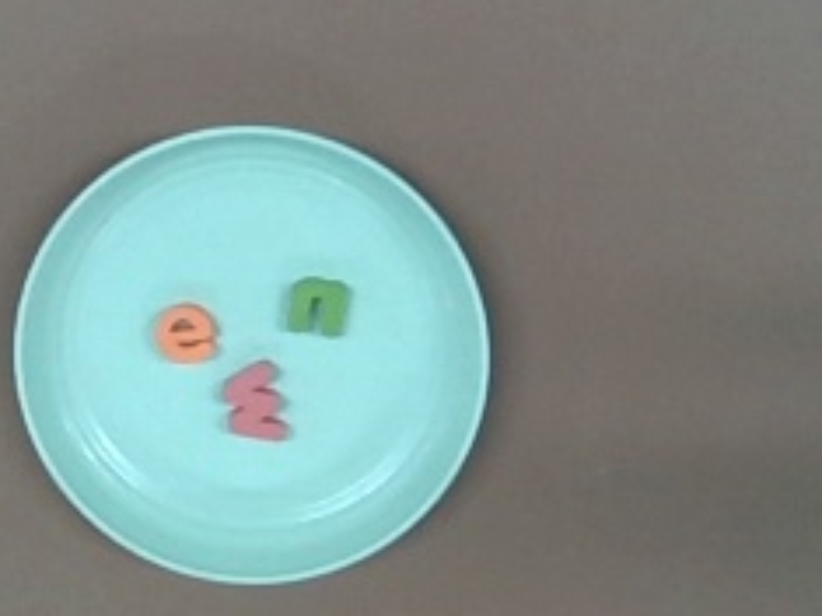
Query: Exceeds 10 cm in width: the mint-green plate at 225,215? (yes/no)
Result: Yes.
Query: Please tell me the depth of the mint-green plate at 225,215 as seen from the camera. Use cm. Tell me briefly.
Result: The distance from the camera to the mint-green plate at 225,215 is 57.2 cm.
